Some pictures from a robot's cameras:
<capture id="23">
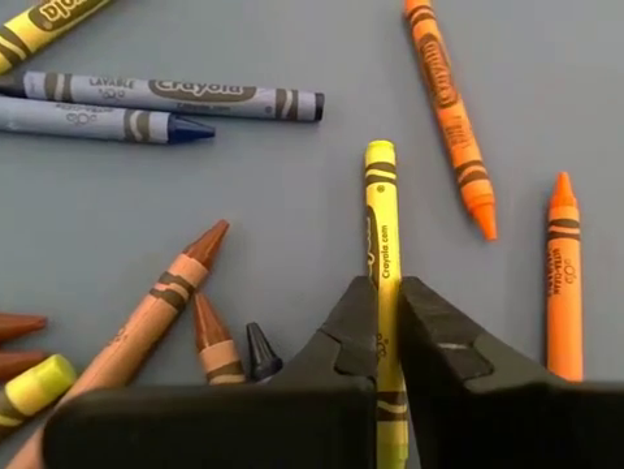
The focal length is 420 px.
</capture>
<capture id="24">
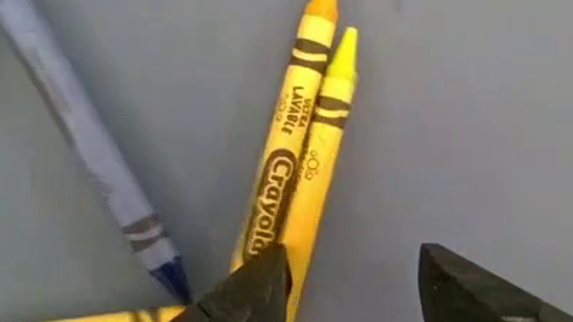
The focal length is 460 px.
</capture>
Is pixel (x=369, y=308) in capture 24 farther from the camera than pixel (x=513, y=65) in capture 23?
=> no
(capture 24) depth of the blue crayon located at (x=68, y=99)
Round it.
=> 10 centimeters
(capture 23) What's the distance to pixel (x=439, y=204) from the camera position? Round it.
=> 12 centimeters
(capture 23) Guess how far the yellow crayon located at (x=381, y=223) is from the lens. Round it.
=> 11 centimeters
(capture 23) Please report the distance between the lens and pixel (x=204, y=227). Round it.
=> 11 centimeters
